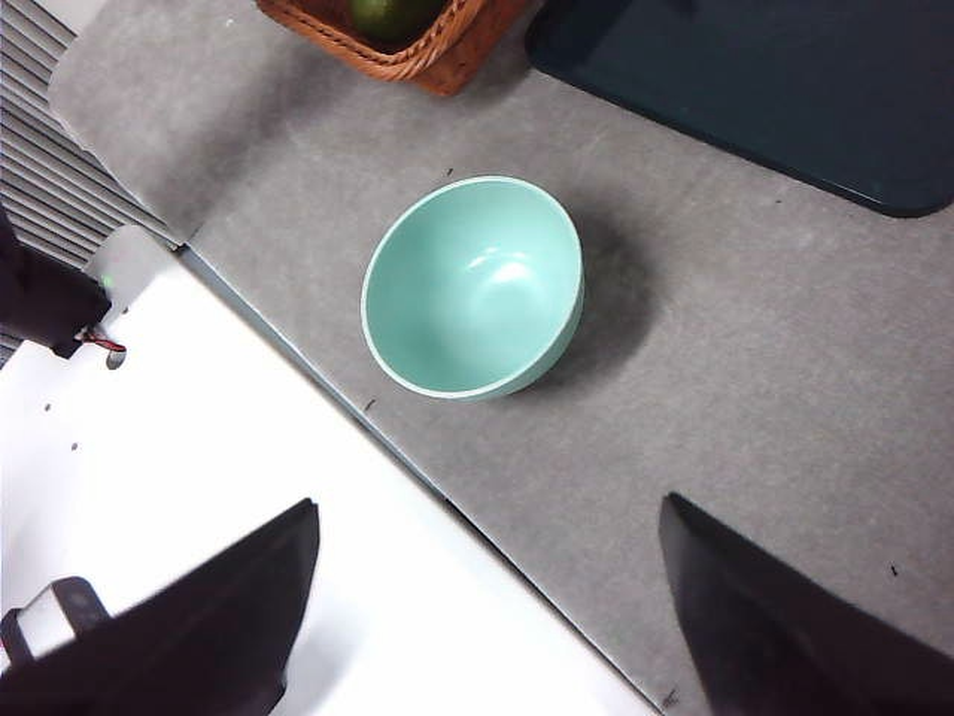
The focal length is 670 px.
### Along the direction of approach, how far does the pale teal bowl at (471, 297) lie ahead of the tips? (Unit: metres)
0.271 metres

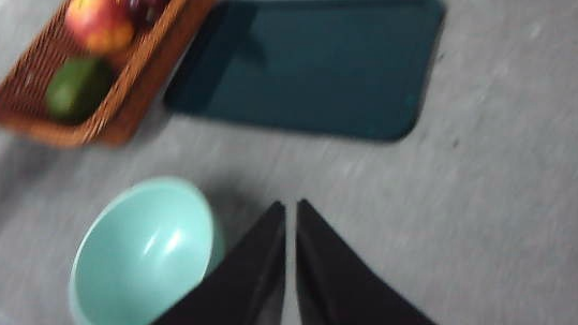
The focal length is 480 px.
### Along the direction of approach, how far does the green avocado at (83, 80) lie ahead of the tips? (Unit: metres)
0.381 metres

